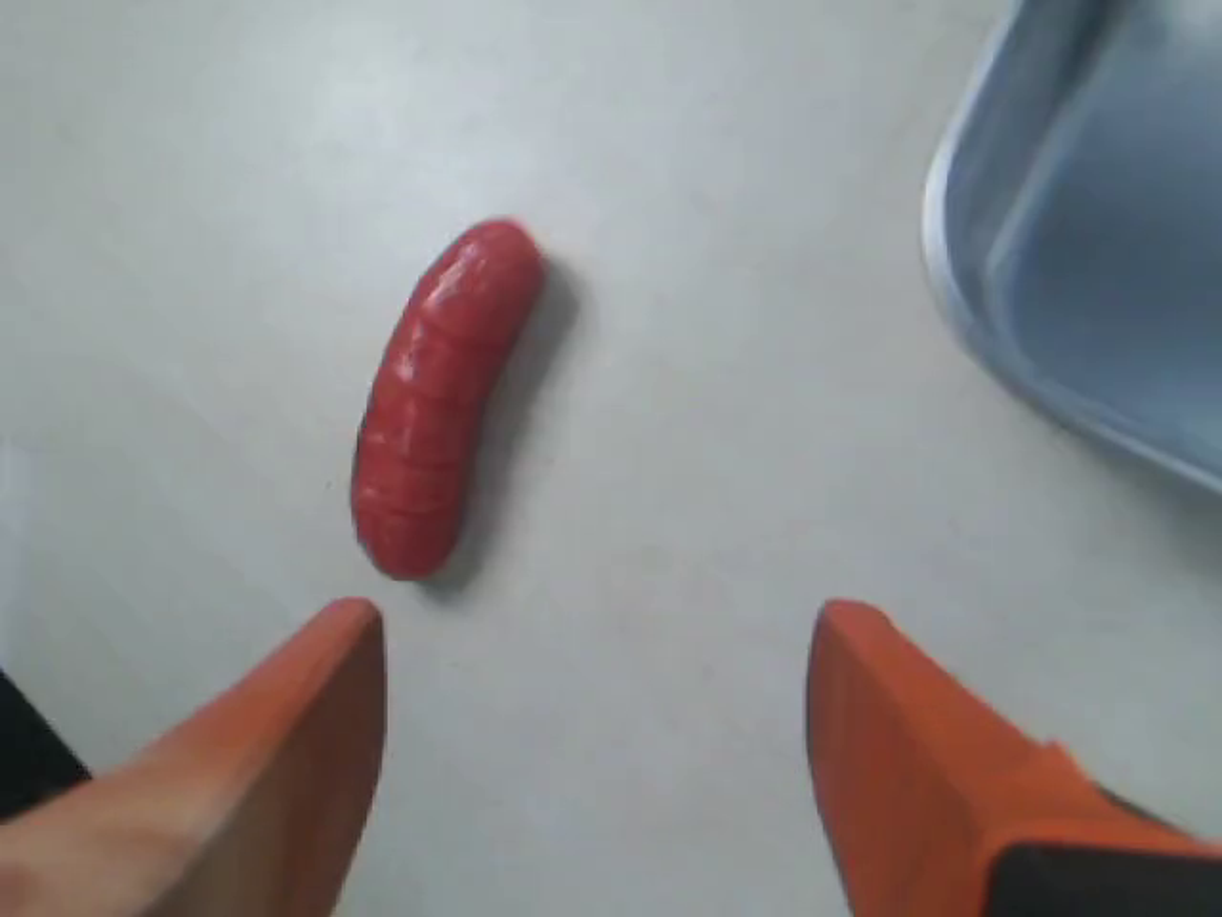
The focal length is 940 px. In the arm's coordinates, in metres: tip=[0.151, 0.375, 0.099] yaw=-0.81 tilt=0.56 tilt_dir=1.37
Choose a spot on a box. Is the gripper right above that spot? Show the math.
Box: at (1096, 230)
Going straight down, the gripper lands at: (748, 627)
Offset right in the image ≈ 0.077 m
Offset up in the image ≈ 0.091 m
Image right, in the arm's axes = (cos(yaw), sin(yaw)) = (cos(-0.81), sin(-0.81)) = (0.689, -0.724)
Image up, in the arm's axes = (-sin(yaw), cos(yaw)) = (0.724, 0.689)
Move = offset right × image right + offset up × image up = 0.077 × (0.689, -0.724) + 0.091 × (0.724, 0.689) = (0.119, 0.007) m
Goal = tip + move = (0.151, 0.375) + (0.119, 0.007) = (0.270, 0.382) m
Length of the move = √(0.119² + 0.007²) = 0.119 m
Lined up (within 0.02 m)? 0.119 ≥ 0.02, so no
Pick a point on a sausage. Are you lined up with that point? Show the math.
Sausage: at (443, 398)
Going straight down, the gripper lands at: (748, 627)
Offset right in the image ≈ -0.071 m
Offset up in the image ≈ 0.053 m
Image right, in the arm's axes = (cos(yaw), sin(yaw)) = (cos(-0.81), sin(-0.81)) = (0.689, -0.724)
Image up, in the arm's axes = (-sin(yaw), cos(yaw)) = (0.724, 0.689)
Move = offset right × image right + offset up × image up = -0.071 × (0.689, -0.724) + 0.053 × (0.724, 0.689) = (-0.011, 0.088) m
Goal = tip + move = (0.151, 0.375) + (-0.011, 0.088) = (0.140, 0.463) m
Length of the move = √((-0.011)² + 0.088²) = 0.089 m
Lined up (within 0.02 m)? 0.089 ≥ 0.02, so no
